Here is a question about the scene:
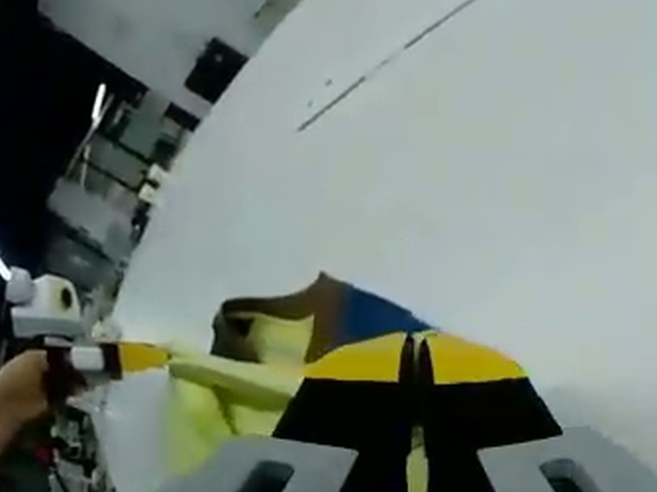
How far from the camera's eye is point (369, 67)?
14.21 inches

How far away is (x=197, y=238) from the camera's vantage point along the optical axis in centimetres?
68.3

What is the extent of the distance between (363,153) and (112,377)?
12.33 inches

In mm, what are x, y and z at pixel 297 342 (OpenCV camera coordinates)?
(-22, 63, 266)

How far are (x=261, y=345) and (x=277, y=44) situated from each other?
0.760 metres

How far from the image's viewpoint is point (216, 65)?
100.16 inches

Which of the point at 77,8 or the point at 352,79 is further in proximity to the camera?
the point at 77,8

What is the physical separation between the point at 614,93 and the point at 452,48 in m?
0.150

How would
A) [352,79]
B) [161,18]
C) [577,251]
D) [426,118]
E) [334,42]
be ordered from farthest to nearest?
1. [161,18]
2. [334,42]
3. [352,79]
4. [426,118]
5. [577,251]

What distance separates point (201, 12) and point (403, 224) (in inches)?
116.12

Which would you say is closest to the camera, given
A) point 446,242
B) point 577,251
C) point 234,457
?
point 234,457

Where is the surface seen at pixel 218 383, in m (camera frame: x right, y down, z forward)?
(-0.086, 0.107, 0.299)

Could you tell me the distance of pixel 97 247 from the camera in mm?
6377

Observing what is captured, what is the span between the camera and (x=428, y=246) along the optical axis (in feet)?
0.688

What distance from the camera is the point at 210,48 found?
2503 mm

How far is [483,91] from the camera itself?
0.214 metres

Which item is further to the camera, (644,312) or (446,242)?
(446,242)

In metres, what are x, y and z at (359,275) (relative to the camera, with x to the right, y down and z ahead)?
(0.019, 0.018, 0.253)

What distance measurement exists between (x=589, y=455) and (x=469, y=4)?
1.011 ft

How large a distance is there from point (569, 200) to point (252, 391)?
0.730 ft

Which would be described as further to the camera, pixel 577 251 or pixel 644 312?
pixel 577 251

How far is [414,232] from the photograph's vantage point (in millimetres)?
223

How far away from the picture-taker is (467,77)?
23.2cm
